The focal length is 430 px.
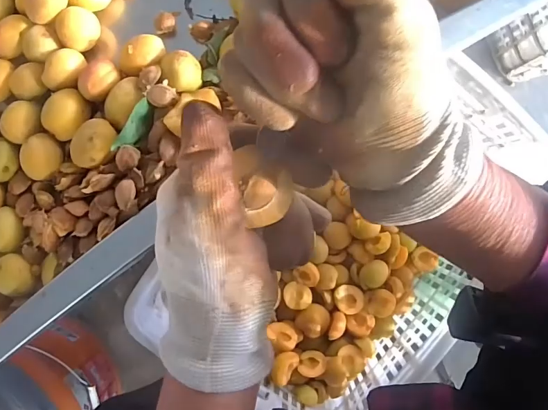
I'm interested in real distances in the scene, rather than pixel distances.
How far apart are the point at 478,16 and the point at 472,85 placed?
0.21 m

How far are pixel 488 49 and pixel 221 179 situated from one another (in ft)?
2.54

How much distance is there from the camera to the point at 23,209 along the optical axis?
32.6cm

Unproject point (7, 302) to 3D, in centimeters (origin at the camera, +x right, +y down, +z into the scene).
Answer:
(-25.1, 8.5, 33.6)

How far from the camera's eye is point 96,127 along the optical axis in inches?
12.07

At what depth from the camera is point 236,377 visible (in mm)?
195

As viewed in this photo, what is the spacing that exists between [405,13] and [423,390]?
0.39 m

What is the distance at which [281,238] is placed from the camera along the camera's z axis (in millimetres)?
217

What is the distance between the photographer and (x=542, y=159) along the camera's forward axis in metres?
0.49

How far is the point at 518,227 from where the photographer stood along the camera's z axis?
17.2cm

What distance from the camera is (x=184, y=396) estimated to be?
0.648 feet

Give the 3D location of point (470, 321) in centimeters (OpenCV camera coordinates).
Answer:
(12.6, 7.0, 24.1)

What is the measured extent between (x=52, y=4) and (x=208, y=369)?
0.33 m

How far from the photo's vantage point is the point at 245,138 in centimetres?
21.7

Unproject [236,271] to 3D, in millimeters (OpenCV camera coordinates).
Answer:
(-17, 29, 185)

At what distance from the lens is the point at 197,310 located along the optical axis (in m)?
0.19
